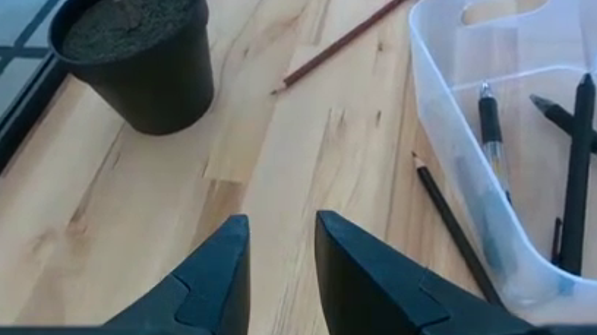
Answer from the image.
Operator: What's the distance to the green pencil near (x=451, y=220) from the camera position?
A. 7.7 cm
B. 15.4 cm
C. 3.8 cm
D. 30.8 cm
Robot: D
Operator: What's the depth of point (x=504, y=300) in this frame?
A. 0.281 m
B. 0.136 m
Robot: A
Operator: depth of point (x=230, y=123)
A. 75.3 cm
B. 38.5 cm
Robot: B
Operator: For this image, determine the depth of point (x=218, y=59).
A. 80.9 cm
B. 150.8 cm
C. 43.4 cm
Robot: C
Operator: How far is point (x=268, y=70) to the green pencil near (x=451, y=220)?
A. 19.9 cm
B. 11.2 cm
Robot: A
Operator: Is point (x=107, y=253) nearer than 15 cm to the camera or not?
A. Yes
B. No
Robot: B
